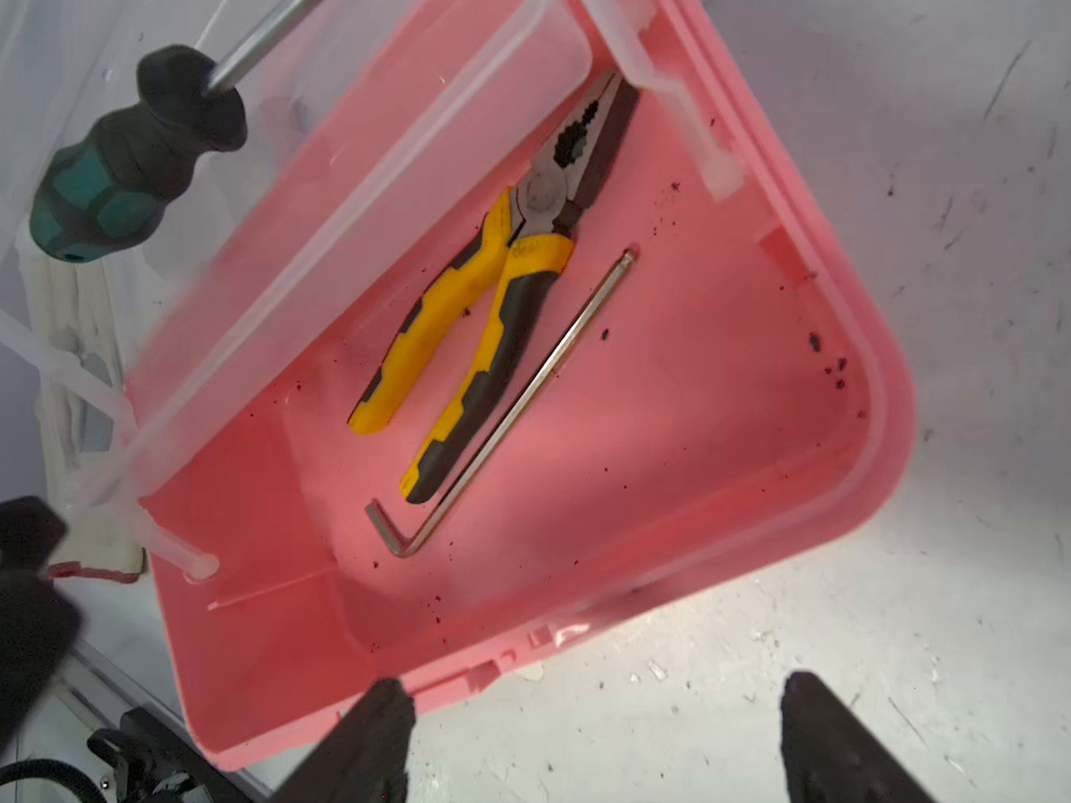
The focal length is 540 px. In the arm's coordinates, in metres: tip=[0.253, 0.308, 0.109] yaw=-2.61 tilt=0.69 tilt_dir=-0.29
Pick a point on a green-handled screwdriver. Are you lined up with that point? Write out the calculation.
Green-handled screwdriver: at (140, 161)
Spot straight below the gripper: (731, 572)
Gap right in the image ~ -0.181 m
Gap up in the image ~ 0.128 m
Image right, in the arm's axes = (cos(yaw), sin(yaw)) = (cos(-2.61), sin(-2.61)) = (-0.862, -0.507)
Image up, in the arm's axes = (-sin(yaw), cos(yaw)) = (0.507, -0.862)
Move = gap right * image right + gap up * image up = -0.181 * (-0.862, -0.507) + 0.128 * (0.507, -0.862) = (0.221, -0.019) m
Goal = tip + move = (0.253, 0.308) + (0.221, -0.019) = (0.474, 0.289) m
Distance to move = sqrt(0.221**2 + (-0.019)**2) = 0.222 m
Lined up (within 0.02 m)? 0.222 >= 0.02, so no
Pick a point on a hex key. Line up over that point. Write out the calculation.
Hex key: at (511, 416)
Spot straight below the gripper: (731, 572)
Gap right in the image ~ -0.087 m
Gap up in the image ~ 0.047 m
Image right, in the arm's axes = (cos(yaw), sin(yaw)) = (cos(-2.61), sin(-2.61)) = (-0.862, -0.507)
Image up, in the arm's axes = (-sin(yaw), cos(yaw)) = (0.507, -0.862)
Move = gap right * image right + gap up * image up = -0.087 * (-0.862, -0.507) + 0.047 * (0.507, -0.862) = (0.099, 0.004) m
Goal = tip + move = (0.253, 0.308) + (0.099, 0.004) = (0.352, 0.312) m
Distance to move = sqrt(0.099**2 + 0.004**2) = 0.099 m
Already lined up (within 0.02 m)? 0.099 >= 0.02, so no
